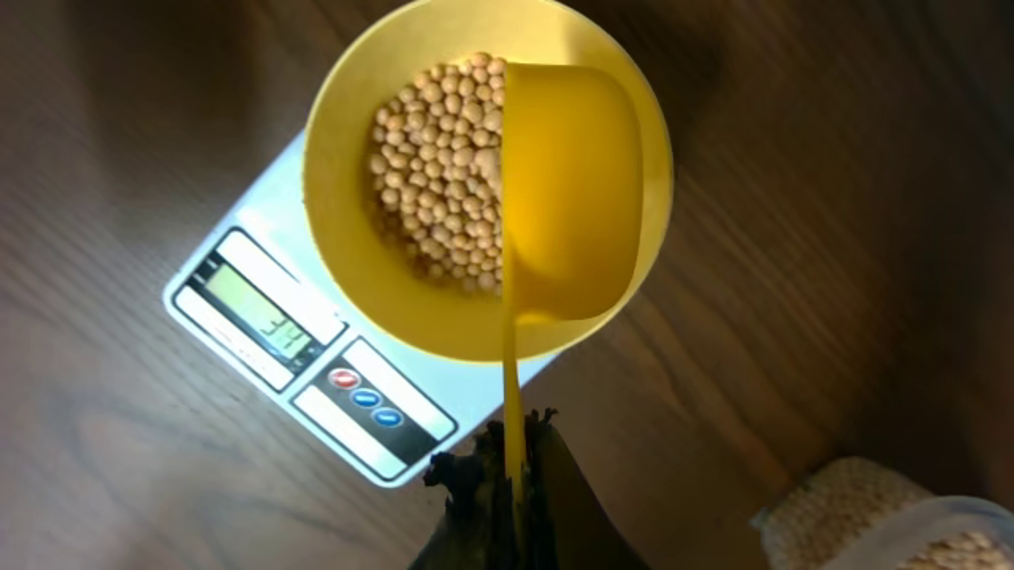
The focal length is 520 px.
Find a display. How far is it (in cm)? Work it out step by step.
Location: (241, 298)
Endpoints: (215, 274), (300, 350)
Size in the image = √((300 - 215)² + (350 - 274)²) = 114 px
Real size ≈ 5.2 cm
Distance from the camera = focal length · real size / size in the image = 520 · 5.2 / 114 = 23.7 cm
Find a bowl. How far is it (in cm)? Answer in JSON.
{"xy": [529, 30], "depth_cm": 16.4}
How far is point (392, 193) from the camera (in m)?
0.192
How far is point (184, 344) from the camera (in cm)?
26.1
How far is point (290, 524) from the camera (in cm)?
29.2
